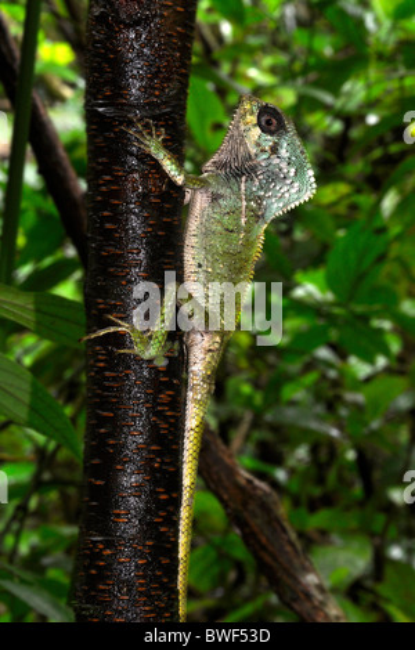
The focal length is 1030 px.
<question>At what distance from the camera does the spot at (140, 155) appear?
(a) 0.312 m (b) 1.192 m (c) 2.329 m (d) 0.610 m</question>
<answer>a</answer>
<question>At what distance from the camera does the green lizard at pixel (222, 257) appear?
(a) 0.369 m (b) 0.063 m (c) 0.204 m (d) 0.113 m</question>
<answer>a</answer>
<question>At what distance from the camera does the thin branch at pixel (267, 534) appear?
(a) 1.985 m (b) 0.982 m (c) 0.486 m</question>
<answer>c</answer>
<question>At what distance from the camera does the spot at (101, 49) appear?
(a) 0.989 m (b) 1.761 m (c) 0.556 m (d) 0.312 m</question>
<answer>d</answer>
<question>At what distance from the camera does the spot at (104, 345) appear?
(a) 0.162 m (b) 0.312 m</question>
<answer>b</answer>
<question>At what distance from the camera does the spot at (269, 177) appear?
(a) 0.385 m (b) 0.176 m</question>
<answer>a</answer>
